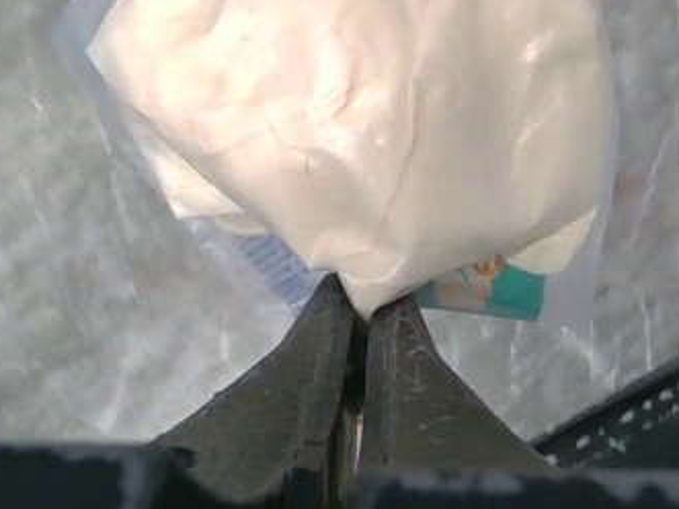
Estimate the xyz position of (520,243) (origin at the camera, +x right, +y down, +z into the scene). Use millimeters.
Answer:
(29, -2, 139)

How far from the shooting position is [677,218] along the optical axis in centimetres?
36.4

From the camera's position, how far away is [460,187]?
131 mm

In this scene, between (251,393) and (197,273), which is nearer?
(251,393)

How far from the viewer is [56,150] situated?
329 mm

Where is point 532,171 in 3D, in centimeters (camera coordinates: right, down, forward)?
(3.0, -1.3, 13.5)

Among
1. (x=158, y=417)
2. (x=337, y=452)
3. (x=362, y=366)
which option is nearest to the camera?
(x=337, y=452)

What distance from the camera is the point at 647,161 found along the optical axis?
358mm

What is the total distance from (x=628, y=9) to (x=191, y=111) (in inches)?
10.42

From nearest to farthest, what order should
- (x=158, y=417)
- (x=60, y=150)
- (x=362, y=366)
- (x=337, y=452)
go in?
(x=337, y=452) → (x=362, y=366) → (x=60, y=150) → (x=158, y=417)

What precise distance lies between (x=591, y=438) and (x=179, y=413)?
17.1 cm

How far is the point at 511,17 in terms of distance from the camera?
129mm

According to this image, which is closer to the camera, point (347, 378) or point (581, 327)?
point (347, 378)

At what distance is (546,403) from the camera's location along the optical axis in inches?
14.61

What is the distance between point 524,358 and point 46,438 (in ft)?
0.622

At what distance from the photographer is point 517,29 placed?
0.130 metres

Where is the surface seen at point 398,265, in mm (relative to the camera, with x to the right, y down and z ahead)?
(9, 2, 130)

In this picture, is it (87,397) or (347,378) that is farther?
(87,397)

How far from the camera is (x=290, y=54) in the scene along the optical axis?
0.127 meters

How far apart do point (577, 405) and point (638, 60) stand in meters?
0.146

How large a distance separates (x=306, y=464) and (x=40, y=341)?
288 mm

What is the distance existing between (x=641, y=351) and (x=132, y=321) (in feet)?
0.686

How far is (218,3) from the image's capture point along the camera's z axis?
0.130 metres
